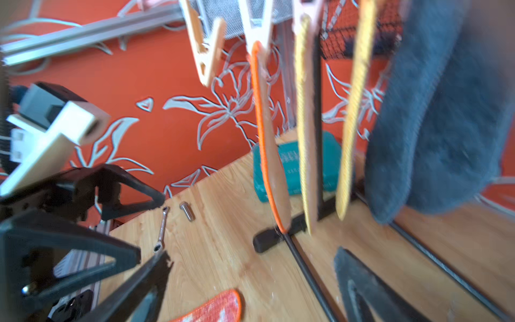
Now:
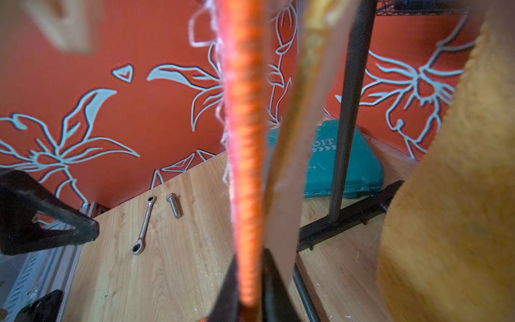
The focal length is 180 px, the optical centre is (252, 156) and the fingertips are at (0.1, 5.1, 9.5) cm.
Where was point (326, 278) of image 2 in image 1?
[316, 250]
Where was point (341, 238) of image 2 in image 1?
[326, 221]
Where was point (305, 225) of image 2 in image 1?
[296, 214]
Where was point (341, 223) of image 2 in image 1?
[324, 210]
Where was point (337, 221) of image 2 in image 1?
[322, 207]
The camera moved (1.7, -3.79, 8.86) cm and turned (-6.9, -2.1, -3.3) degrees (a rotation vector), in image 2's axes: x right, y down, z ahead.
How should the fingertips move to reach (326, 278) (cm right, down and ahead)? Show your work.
Match in image 1: (316, 250)
Lens distortion: small
With the camera's turn undone = (316, 250) rotated by (6.9, 2.1, 3.3) degrees = (315, 228)
Parallax in y = 228 − 278 = -50 px
Pixels from centre = 228 − 156 = 72 px
Depth = (focal length × move down − pixels from centre × move ahead) / parallax = (180 × (-3.79) − 72 × 8.86) / (-50) = (-682.2 − 637.92) / (-50) = -1320.12 / (-50) = 26.4 cm
Right of the camera ≈ 10.9 cm
Down from the camera ≈ 16.6 cm
Offset = (right, down, depth) − fingertips = (10.9, 16.6, 26.4) − (0.1, 5.1, 9.5) = (10.8, 11.5, 16.9) cm
Between the fingers? no
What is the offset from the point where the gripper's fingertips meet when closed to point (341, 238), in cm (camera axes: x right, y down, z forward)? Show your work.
Match in image 1: (326, 221)
Lens distortion: small
With the camera's turn undone = (326, 221) rotated by (6.9, 2.1, 3.3) degrees = (328, 202)
Parallax in y = 202 − 238 = -36 px
Pixels from centre = 202 − 156 = 46 px
Depth = (focal length × move down − pixels from centre × move ahead) / parallax = (180 × (-3.79) − 46 × 8.86) / (-36) = (-682.2 − 407.56) / (-36) = -1089.76 / (-36) = 30.3 cm
Right of the camera ≈ 15.0 cm
Down from the camera ≈ 12.8 cm
Offset = (right, down, depth) − fingertips = (15.0, 12.8, 30.3) − (0.1, 5.1, 9.5) = (14.9, 7.7, 20.8) cm
Between the fingers? no
